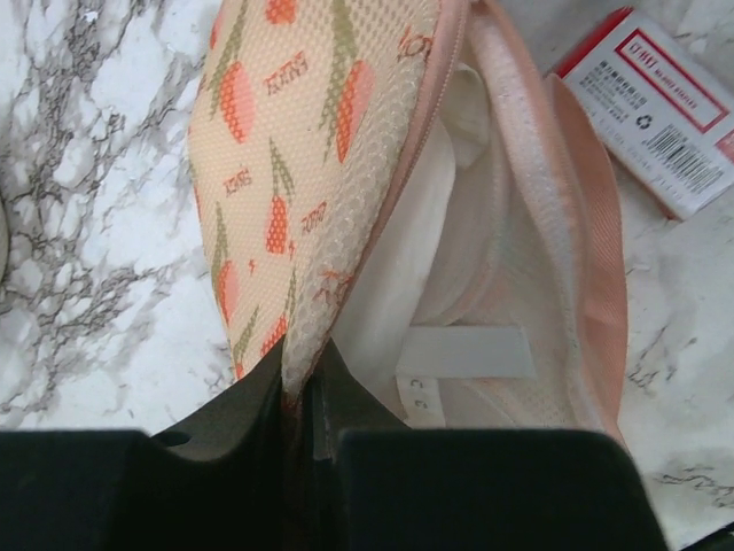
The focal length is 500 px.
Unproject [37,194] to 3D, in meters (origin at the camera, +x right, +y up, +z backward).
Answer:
(-0.212, 0.052, -0.302)

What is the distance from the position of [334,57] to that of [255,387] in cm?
9.9

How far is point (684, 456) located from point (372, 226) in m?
0.195

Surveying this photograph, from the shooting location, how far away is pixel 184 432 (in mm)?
74

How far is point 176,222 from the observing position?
0.274m

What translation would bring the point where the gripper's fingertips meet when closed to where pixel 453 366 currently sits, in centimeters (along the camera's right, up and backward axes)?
(5.3, -1.6, -5.1)

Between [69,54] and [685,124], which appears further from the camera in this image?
[69,54]

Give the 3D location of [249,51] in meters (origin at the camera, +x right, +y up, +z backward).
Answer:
(-0.041, 0.078, -0.170)

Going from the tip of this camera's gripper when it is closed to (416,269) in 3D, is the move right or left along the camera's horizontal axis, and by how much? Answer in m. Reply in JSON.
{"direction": "right", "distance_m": 0.034}

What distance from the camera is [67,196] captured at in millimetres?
295

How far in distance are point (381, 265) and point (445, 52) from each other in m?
0.058

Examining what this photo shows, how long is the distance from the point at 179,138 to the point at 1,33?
0.144 m

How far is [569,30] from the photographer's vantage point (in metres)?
0.201

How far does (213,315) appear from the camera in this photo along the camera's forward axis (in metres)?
0.278

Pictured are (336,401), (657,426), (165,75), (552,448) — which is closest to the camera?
(552,448)

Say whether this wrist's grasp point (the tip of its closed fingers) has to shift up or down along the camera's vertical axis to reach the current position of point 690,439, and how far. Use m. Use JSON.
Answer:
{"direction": "down", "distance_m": 0.048}

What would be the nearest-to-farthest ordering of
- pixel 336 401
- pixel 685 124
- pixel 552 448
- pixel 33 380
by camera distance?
pixel 552 448, pixel 336 401, pixel 685 124, pixel 33 380

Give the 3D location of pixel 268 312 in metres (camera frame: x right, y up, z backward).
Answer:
(-0.037, -0.014, -0.184)

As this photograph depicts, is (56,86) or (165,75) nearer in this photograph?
(165,75)

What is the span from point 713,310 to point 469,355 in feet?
0.324

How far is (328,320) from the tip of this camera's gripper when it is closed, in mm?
44

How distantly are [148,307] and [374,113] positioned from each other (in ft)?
0.756

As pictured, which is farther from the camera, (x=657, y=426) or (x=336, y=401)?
(x=657, y=426)

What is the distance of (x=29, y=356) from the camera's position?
33.5 centimetres

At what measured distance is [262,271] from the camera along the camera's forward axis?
0.188 m

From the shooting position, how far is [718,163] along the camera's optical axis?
182 mm

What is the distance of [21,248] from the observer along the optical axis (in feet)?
1.036
